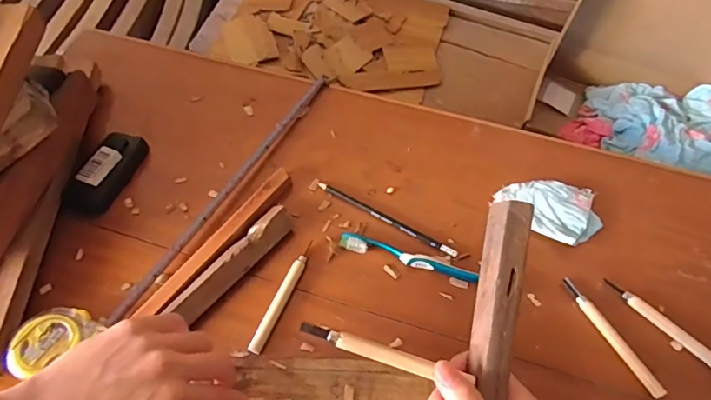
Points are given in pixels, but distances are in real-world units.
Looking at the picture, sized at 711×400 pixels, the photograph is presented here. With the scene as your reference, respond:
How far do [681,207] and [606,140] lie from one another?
23.1 cm

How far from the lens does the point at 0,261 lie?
474 millimetres

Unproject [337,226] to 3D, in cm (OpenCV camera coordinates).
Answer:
(-2.0, 2.9, 54.4)

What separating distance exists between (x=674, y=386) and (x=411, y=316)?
0.805 ft

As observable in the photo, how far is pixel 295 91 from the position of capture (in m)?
0.691

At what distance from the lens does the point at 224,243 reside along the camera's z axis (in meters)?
0.515

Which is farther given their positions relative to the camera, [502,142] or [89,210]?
[502,142]

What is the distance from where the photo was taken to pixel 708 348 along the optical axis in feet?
1.530

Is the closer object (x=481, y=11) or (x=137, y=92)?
(x=137, y=92)

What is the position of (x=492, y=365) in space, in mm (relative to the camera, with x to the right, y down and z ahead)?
(94, 114, 339)

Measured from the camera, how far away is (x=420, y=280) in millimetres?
509

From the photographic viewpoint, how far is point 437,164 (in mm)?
590

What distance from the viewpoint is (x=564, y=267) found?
517mm

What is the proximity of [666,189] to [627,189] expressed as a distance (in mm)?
47

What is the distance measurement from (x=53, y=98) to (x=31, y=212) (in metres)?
0.124

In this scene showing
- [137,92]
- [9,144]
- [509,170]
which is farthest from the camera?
[137,92]

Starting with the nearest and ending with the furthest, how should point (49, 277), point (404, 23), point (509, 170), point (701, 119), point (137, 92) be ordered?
point (49, 277)
point (509, 170)
point (137, 92)
point (701, 119)
point (404, 23)

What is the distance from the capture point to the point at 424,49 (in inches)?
34.78

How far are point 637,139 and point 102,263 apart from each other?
745 millimetres

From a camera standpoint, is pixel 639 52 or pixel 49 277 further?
pixel 639 52

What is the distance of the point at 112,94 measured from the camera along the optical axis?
65.6 centimetres

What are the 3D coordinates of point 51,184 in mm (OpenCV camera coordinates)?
(-325, -16, 525)

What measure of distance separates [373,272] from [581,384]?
22.0 centimetres
